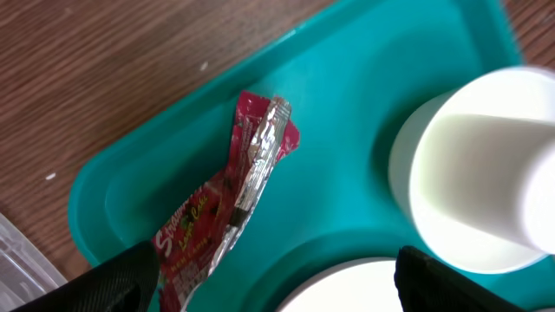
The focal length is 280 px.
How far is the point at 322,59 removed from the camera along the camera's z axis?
0.604 feet

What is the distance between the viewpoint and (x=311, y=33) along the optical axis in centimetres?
17.5

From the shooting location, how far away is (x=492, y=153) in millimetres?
133

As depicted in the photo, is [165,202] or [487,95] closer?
[487,95]

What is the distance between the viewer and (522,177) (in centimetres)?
12.0

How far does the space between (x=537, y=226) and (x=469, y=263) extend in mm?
61

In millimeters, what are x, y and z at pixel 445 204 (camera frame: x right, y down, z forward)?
(94, 27, 158)

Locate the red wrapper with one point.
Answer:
(231,204)

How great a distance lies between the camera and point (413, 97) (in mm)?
196

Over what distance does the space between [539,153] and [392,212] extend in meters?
0.103

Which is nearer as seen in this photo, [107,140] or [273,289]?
[107,140]

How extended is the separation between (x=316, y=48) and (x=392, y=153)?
88 mm

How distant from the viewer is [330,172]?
0.198m

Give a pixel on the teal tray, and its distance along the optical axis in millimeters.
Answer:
(364,78), 190 millimeters

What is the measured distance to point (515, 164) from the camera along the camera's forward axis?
12.3 centimetres

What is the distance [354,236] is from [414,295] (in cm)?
12.8

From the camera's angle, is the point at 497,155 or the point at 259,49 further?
the point at 259,49

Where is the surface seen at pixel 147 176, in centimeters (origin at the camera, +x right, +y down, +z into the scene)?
(-8.5, 1.2, 18.3)

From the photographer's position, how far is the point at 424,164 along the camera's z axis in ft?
0.529
